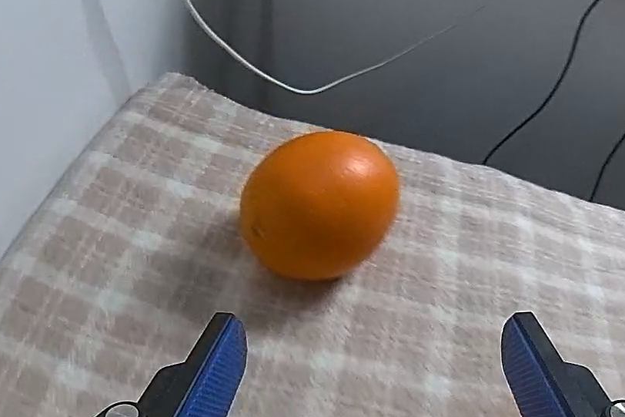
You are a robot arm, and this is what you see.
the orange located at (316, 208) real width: 7.2 centimeters.
